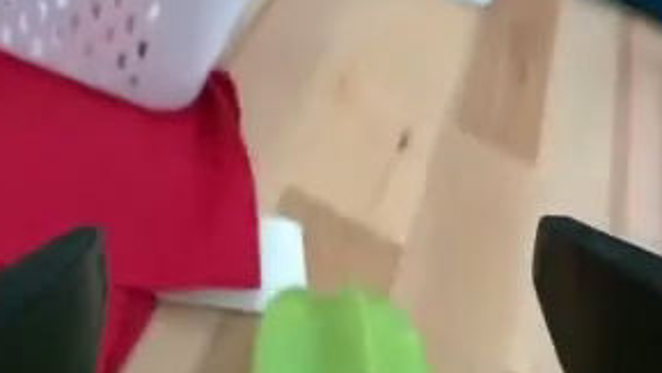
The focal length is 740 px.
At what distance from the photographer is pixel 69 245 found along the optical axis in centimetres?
9.4

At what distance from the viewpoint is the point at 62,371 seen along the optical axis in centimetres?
8.6

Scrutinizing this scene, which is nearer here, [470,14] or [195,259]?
[195,259]

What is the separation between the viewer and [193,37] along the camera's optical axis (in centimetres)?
21.8

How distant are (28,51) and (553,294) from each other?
18.8 cm

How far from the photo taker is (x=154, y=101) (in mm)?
240

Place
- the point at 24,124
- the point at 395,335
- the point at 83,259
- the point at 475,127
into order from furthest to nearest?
the point at 475,127
the point at 24,124
the point at 395,335
the point at 83,259

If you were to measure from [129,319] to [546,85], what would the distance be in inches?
9.32

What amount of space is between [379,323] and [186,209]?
6.9 cm

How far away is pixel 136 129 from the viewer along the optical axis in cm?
23.7

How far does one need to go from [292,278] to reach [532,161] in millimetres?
134

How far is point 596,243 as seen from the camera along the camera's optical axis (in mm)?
99

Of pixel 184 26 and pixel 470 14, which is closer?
pixel 184 26

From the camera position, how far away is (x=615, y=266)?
9.2 cm

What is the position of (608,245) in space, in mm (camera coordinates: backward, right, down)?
(-99, 35, 7)

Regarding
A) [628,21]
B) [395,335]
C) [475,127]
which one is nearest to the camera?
[395,335]

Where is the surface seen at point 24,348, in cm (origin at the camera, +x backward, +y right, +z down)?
(-7.4, -3.2, 1.7)

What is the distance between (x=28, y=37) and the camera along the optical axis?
8.87 inches

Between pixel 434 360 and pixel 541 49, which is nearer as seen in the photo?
pixel 434 360

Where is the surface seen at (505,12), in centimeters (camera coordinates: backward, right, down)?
(-38.4, 8.8, -8.9)

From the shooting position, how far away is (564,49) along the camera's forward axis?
0.385 meters

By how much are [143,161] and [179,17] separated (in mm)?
48

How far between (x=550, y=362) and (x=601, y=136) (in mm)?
132
